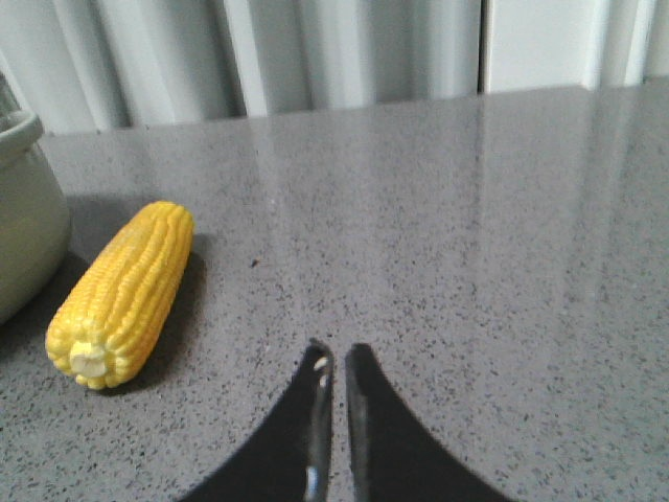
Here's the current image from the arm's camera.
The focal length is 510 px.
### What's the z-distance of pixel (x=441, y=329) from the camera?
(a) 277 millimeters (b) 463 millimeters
a

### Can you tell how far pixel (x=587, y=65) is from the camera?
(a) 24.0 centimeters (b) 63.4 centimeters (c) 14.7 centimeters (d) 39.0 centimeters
b

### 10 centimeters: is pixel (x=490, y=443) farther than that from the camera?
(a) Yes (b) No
a

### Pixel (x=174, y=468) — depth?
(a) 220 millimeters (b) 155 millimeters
a

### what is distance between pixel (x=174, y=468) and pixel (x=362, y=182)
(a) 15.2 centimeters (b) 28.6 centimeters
b

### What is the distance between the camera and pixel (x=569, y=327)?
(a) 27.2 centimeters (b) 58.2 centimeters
a

